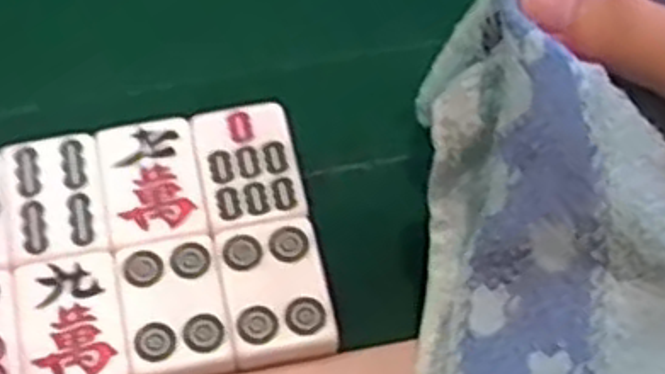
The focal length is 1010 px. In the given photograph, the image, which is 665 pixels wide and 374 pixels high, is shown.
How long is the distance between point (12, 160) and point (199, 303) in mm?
91

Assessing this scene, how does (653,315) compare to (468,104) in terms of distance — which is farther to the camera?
(468,104)

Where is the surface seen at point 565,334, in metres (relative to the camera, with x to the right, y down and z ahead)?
(0.067, 0.043, 0.295)

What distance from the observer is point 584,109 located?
0.288 meters

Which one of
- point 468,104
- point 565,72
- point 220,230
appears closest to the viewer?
point 565,72

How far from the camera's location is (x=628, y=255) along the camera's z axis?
0.290m

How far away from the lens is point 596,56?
0.969ft

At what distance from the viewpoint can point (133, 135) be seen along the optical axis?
380 millimetres

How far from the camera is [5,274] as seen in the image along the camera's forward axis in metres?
0.350

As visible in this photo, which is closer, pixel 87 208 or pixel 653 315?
pixel 653 315

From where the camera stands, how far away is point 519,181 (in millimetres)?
296

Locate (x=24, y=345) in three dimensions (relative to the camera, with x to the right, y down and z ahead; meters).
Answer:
(-0.105, 0.054, 0.337)

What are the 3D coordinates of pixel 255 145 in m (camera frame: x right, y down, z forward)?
(-0.029, -0.015, 0.380)

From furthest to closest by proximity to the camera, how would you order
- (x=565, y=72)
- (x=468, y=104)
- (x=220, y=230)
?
(x=220, y=230) → (x=468, y=104) → (x=565, y=72)

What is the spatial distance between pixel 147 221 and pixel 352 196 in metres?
0.085

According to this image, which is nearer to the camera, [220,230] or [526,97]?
[526,97]

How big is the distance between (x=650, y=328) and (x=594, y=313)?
16 mm

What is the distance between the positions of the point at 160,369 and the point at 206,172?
0.078 m

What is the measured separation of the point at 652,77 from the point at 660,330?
0.071 metres

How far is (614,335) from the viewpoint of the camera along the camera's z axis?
0.961 ft

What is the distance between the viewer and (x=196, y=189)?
1.214 feet

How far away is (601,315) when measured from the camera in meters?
0.294

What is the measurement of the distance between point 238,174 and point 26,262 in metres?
0.083
